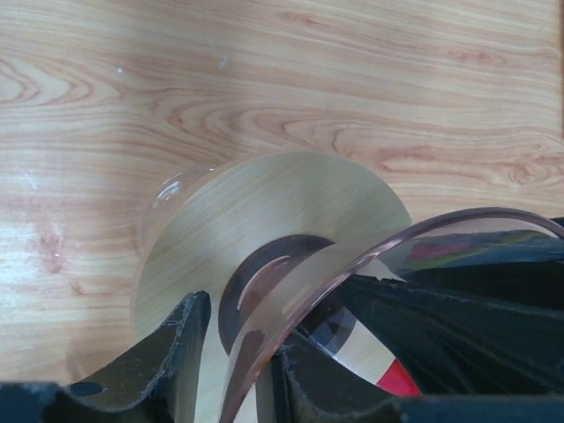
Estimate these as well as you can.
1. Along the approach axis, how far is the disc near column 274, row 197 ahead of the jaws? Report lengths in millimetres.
approximately 32 mm
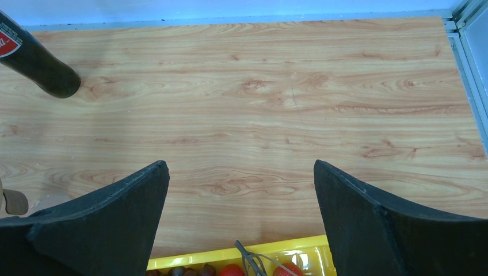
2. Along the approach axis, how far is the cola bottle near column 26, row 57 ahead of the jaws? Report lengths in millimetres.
approximately 255 mm
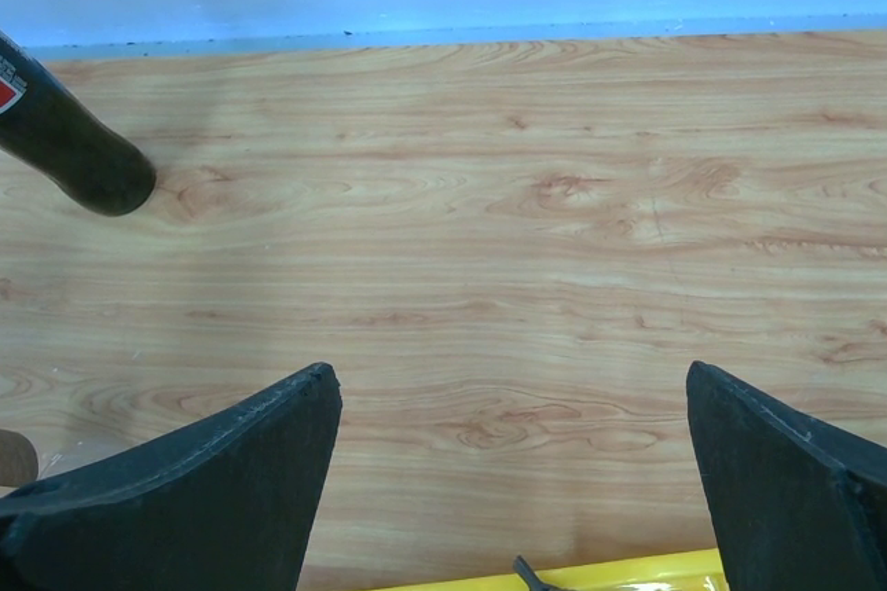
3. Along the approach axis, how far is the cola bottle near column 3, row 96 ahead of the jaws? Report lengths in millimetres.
approximately 256 mm
